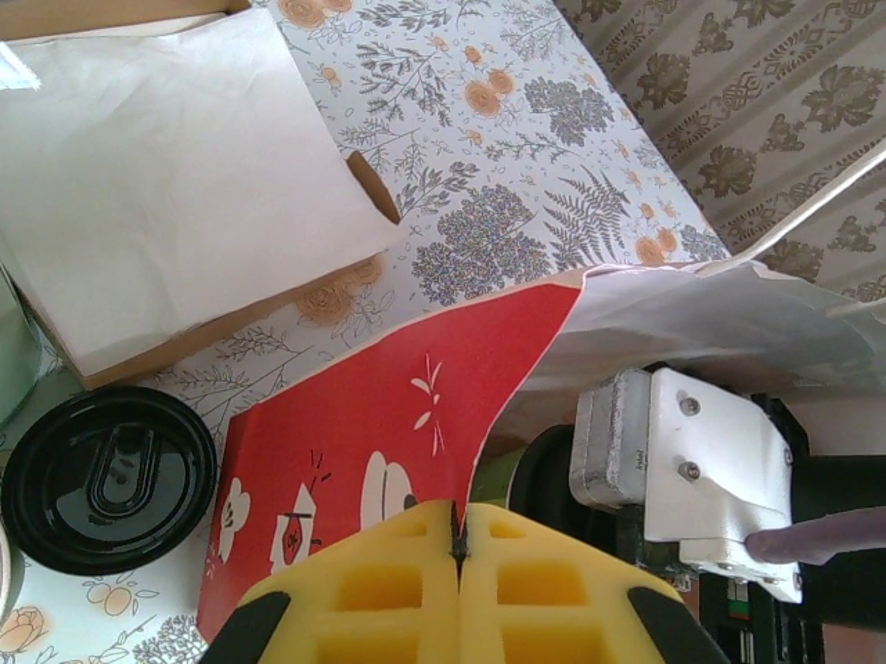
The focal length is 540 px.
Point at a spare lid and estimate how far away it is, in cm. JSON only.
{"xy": [112, 477], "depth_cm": 27.5}
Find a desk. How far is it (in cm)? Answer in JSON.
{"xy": [485, 235], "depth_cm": 47.5}
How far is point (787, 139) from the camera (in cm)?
61.3
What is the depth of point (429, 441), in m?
0.11
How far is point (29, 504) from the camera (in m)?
0.25
